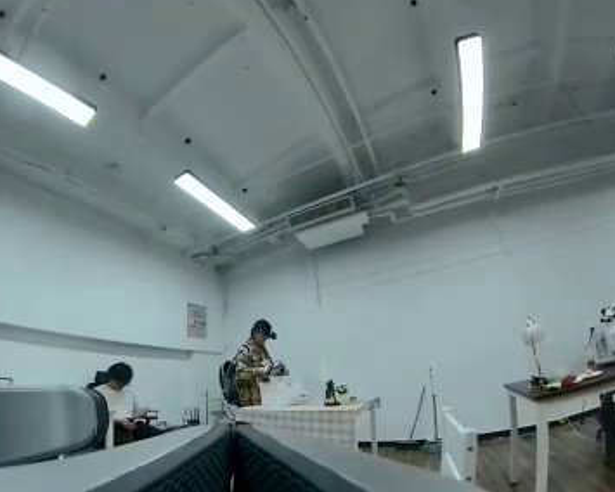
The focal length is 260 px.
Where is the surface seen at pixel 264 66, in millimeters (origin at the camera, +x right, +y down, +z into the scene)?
(-307, -1640, 2197)

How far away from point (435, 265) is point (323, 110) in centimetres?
234.2

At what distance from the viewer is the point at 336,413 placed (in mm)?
1595

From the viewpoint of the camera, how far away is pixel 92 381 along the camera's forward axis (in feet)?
6.355

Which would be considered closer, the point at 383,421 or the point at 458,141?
the point at 383,421

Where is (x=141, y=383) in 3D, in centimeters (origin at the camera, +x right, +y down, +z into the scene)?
(-202.3, 170.8, 250.2)

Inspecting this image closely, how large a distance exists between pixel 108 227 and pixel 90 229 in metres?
0.250

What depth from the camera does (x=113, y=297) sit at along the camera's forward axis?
8.150 ft

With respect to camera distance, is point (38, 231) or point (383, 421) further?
point (383, 421)

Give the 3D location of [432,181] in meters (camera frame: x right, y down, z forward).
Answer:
(1.759, -0.926, 3.720)

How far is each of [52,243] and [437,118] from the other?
470.7 cm

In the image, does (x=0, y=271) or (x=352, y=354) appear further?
(x=352, y=354)

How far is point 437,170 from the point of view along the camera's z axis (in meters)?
3.353

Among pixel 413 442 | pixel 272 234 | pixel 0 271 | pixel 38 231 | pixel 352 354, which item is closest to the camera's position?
pixel 0 271

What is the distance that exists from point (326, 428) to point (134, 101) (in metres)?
3.234

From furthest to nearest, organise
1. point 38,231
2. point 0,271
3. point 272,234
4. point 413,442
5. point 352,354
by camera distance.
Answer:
1. point 272,234
2. point 352,354
3. point 413,442
4. point 38,231
5. point 0,271

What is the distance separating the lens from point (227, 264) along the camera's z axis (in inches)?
183.22

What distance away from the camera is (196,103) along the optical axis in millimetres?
2287

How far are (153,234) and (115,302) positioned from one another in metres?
1.190

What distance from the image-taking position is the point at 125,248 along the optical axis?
2851 mm

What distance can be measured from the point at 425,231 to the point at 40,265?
4.713m

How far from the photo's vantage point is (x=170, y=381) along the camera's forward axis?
2.923m

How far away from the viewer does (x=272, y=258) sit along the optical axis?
4455 mm
